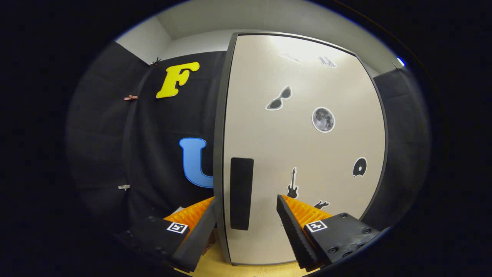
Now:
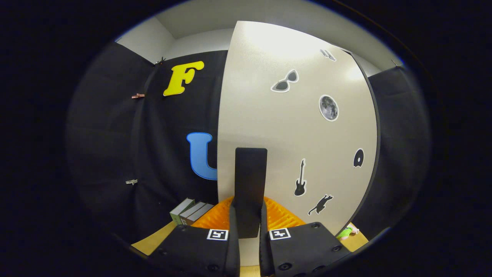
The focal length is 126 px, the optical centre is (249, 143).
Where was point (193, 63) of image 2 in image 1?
[188, 64]
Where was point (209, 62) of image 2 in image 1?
[205, 63]
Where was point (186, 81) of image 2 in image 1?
[181, 83]
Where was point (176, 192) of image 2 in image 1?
[170, 199]
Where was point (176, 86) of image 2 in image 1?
[169, 88]
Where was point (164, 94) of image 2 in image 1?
[157, 96]
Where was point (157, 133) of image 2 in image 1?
[149, 137]
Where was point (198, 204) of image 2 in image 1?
hidden
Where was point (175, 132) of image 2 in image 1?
[168, 136]
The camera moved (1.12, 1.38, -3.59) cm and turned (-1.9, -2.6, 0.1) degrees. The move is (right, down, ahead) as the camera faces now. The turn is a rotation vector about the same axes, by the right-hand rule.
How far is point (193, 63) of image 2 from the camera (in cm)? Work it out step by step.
In image 1: (188, 64)
Lens distortion: too large to triangulate
Depth ≈ 66.5 cm
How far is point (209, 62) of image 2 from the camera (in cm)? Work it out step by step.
In image 1: (205, 63)
Lens distortion: too large to triangulate
Depth ≈ 67.1 cm
